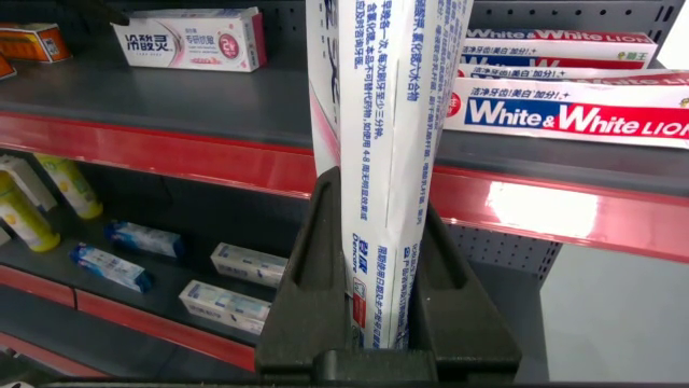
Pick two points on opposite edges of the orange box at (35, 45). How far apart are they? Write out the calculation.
Real size ~ 5.1 cm
Opposite edges: (35, 24), (35, 59)
Size in the image = 59 - 24 = 35 px
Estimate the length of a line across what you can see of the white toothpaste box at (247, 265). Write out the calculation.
Real size ~ 5.9 cm
Opposite edges: (244, 278), (251, 250)
Size in the image = sqrt((251 - 244)**2 + (278 - 250)**2) = 29 px
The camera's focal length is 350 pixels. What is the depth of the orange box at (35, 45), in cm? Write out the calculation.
Distance from the camera = focal length * real size / size in the image = 350 * 5.1 / 35 = 51.0 cm
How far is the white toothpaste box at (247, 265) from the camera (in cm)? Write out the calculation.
Distance from the camera = focal length * real size / size in the image = 350 * 5.9 / 29 = 71.2 cm
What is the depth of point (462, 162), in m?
0.251
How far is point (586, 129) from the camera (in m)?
0.253
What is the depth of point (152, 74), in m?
0.458
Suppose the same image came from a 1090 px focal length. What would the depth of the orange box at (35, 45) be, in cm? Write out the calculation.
Distance from the camera = focal length * real size / size in the image = 1090 * 5.1 / 35 = 158.8 cm
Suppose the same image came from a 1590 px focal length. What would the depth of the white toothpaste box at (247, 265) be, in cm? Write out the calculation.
Distance from the camera = focal length * real size / size in the image = 1590 * 5.9 / 29 = 323.5 cm
